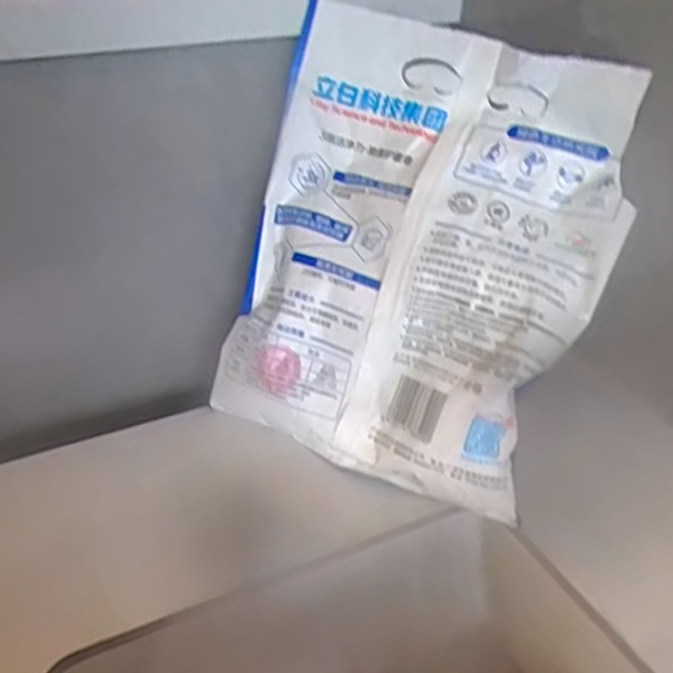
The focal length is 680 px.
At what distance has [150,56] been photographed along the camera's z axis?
1.569ft

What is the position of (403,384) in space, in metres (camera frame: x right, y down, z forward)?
(0.046, 0.033, 0.473)

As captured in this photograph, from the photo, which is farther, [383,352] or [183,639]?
[383,352]

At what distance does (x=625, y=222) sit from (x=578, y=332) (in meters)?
0.076

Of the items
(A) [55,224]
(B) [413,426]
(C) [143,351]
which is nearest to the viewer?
(B) [413,426]

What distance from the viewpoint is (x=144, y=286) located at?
0.749m

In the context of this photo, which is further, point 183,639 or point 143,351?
point 143,351

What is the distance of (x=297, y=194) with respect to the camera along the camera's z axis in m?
0.520

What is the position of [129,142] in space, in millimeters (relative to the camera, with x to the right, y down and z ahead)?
(-178, -166, 587)

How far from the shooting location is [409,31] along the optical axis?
0.490 m

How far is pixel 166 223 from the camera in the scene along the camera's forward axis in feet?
2.309

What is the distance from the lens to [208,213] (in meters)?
0.700

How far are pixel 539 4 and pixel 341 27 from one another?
0.151 meters

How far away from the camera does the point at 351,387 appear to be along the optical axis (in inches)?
19.11

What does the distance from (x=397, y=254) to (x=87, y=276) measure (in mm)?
391

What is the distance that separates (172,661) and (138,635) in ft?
0.093

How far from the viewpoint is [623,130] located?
17.46 inches

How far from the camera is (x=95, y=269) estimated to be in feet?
2.336

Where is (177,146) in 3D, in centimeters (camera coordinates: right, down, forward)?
(-14.2, -16.9, 61.1)

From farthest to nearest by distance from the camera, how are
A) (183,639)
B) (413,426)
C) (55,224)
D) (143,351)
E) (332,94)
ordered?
(143,351)
(55,224)
(332,94)
(413,426)
(183,639)

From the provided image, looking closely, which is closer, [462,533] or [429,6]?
[462,533]

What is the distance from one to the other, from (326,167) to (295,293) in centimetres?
10.9

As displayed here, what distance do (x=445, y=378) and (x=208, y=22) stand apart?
11.60 inches
